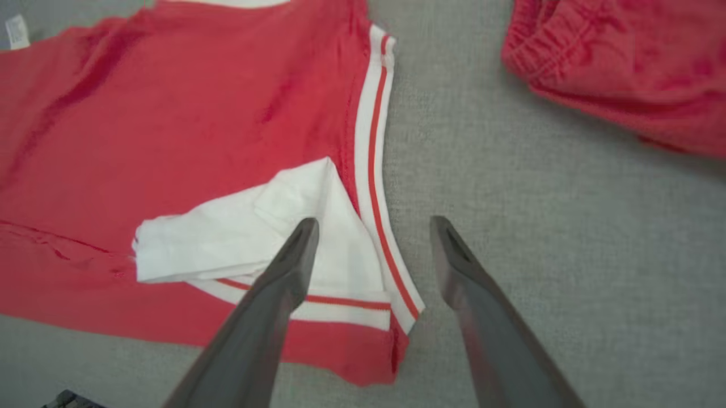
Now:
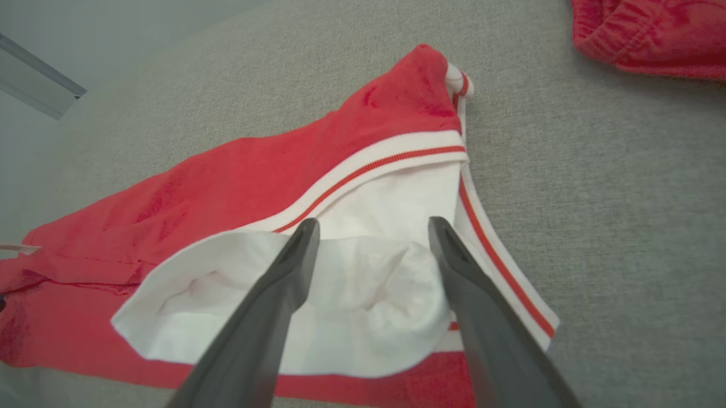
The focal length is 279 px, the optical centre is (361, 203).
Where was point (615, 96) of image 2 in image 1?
[524, 112]
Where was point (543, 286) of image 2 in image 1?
[422, 276]
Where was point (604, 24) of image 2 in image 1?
[525, 44]
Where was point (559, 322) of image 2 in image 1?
[425, 305]
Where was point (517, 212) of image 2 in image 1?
[415, 210]
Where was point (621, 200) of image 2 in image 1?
[500, 212]
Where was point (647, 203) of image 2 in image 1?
[519, 218]
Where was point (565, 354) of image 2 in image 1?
[427, 330]
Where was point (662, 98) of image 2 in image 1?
[562, 122]
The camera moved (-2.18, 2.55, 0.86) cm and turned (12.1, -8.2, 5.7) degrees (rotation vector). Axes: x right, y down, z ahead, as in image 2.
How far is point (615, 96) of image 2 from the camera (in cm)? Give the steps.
Same point in image 1: (524, 112)
Lens distortion: too large to triangulate
Estimated depth ≈ 13.0 cm
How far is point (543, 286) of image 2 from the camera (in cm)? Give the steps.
Same point in image 1: (422, 276)
Lens distortion: small
With the camera's turn undone = (422, 276) rotated by (-12.1, 8.2, -5.7) degrees = (484, 339)
Parallax in x = 484 - 543 = -59 px
Pixels from centre = 484 - 361 = 123 px
Depth = (focal length · move right - pixels from centre · move ahead) / parallax = (279 · (-2.18) - 123 · 0.86) / (-59) = (-608.22 - 105.78) / (-59) = -714 / (-59) = 12.1 cm
